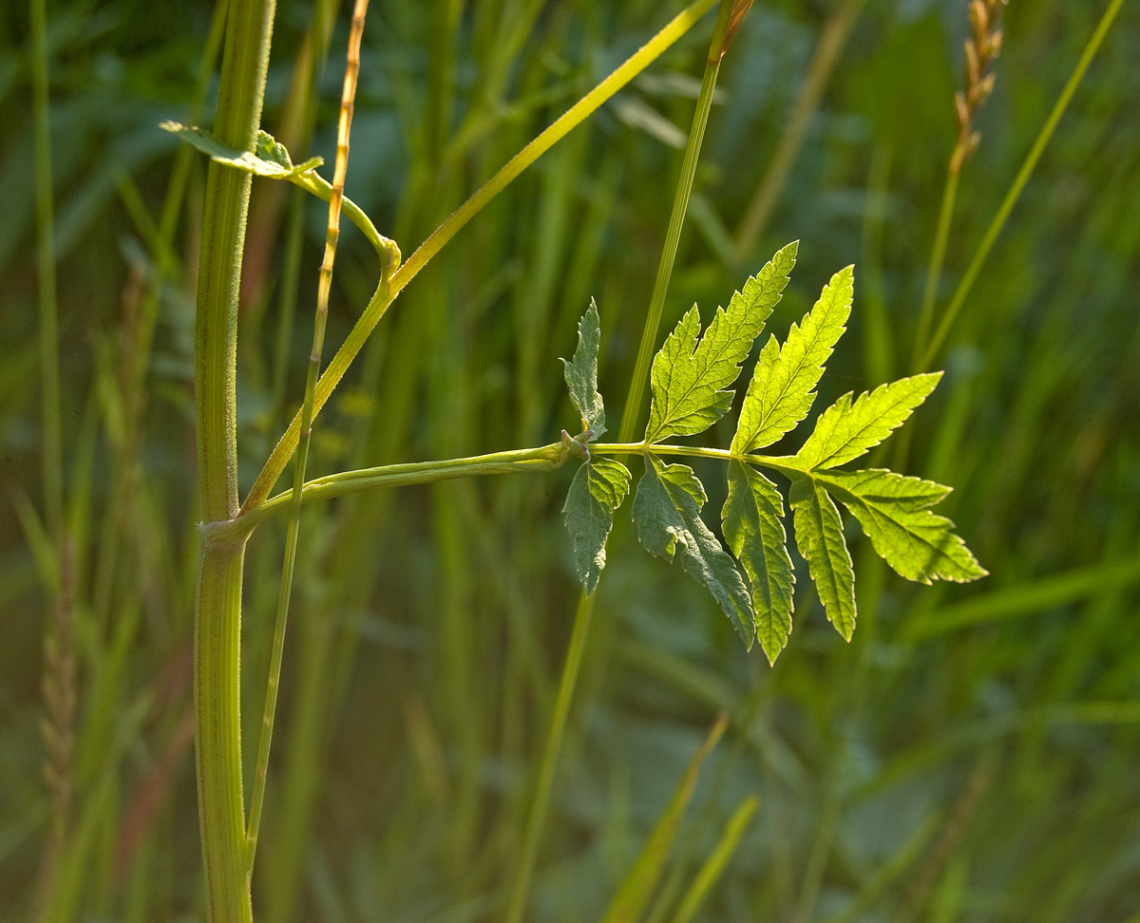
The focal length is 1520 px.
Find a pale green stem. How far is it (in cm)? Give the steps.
Pixel: (394, 478)
Endpoints: (203, 529), (579, 450)
Size in pixels = sqrt((579 - 203)^2 + (529 - 450)^2) = 384 px
Real size ≈ 8.6 cm
Distance from the camera = focal length * real size / size in pixels = 1520 * 8.6 / 384 = 34.0 cm
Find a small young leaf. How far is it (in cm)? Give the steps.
Pixel: (762, 553)
Endpoints: (743, 463), (775, 660)
Size in pixels = sqrt((775 - 743)^2 + (660 - 463)^2) = 200 px
Real size ≈ 4.6 cm
Distance from the camera = focal length * real size / size in pixels = 1520 * 4.6 / 200 = 35.0 cm
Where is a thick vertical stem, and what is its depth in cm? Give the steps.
Pixel: (221, 734)
Endpoints: (215, 542), (224, 922)
Size in pixels = sqrt((224 - 215)^2 + (922 - 542)^2) = 380 px
Real size ≈ 9.0 cm
Distance from the camera = focal length * real size / size in pixels = 1520 * 9.0 / 380 = 36.0 cm
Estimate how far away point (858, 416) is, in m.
0.350
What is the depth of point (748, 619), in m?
0.339
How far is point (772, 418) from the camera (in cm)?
35.7
